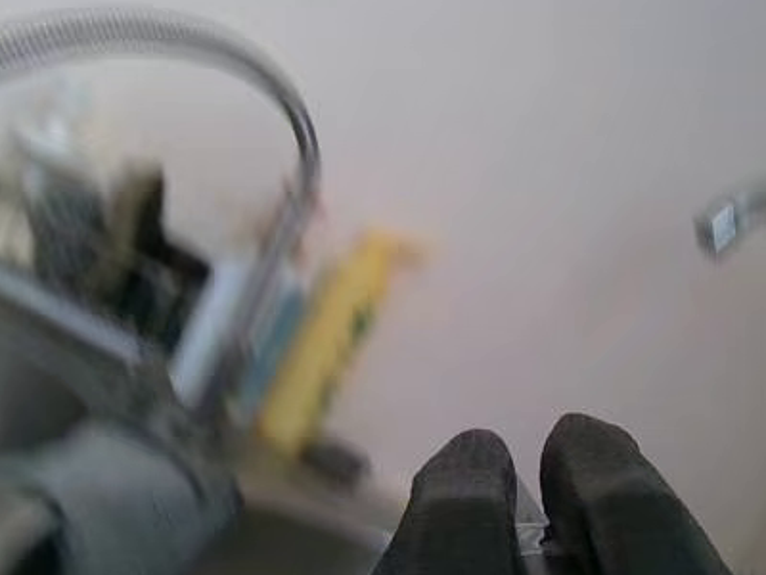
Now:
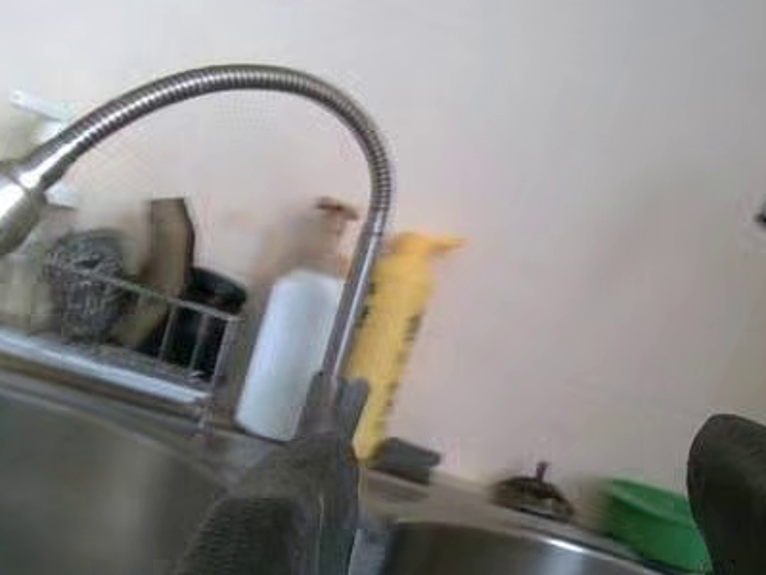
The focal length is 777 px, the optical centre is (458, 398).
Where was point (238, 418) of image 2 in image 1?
[175, 382]
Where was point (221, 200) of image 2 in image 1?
[208, 182]
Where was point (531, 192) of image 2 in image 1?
[509, 212]
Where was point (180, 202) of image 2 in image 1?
[157, 170]
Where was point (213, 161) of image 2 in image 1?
[208, 146]
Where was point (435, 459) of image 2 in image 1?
[360, 464]
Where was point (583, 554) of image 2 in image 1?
out of view
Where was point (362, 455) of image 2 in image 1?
[281, 441]
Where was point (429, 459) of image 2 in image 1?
[353, 462]
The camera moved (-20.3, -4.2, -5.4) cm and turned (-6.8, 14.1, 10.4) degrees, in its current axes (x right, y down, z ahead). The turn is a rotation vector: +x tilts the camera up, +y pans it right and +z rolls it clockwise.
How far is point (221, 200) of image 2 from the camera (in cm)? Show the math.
Same point in image 1: (208, 182)
Lens distortion: small
Without the rotation = (208, 182) rotated by (6.8, -14.1, -10.4) degrees = (-95, 120)
Shift in x = -95 − 221 = -316 px
Pixels from centre = -95 − 458 = -553 px
Depth = (focal length × move right − pixels from centre × move ahead) / shift = (777 × (-20.3) − (-553) × (-5.4)) / (-316) = (-15773.1 − 2986.2) / (-316) = -18759.3 / (-316) = 59.4 cm
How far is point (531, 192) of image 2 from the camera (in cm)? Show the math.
Same point in image 1: (509, 212)
Lens distortion: small
Without the rotation = (509, 212) rotated by (6.8, -14.1, -10.4) degrees = (270, 118)
Shift in x = 270 − 531 = -261 px
Pixels from centre = 270 − 458 = -188 px
Depth = (focal length × move right − pixels from centre × move ahead) / shift = (777 × (-20.3) − (-188) × (-5.4)) / (-261) = (-15773.1 − 1015.2) / (-261) = -16788.3 / (-261) = 64.3 cm
